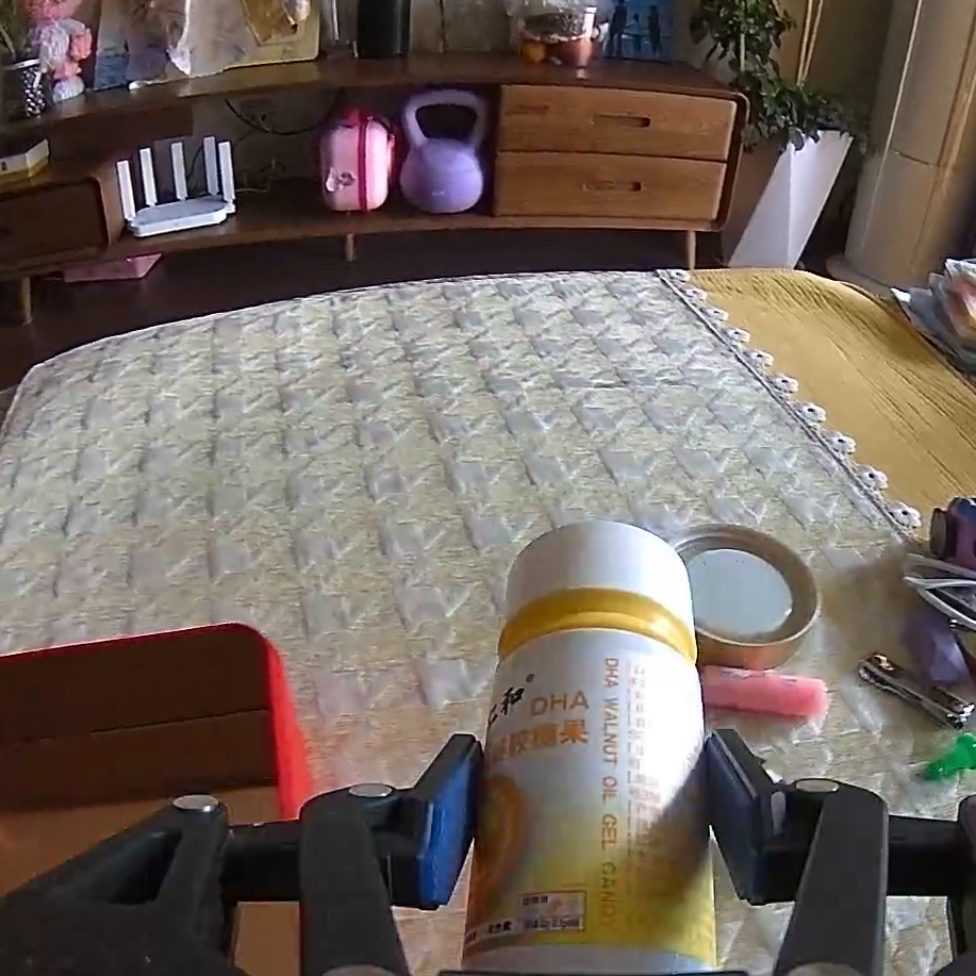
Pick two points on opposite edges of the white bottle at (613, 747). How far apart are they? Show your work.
Actual size ≈ 3.6 cm
Endpoints: (485, 747), (699, 747)
Size in pixels = 699 − 485 = 214 px
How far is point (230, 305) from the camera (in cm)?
147.8
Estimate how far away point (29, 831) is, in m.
0.244
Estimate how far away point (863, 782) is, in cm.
30.6
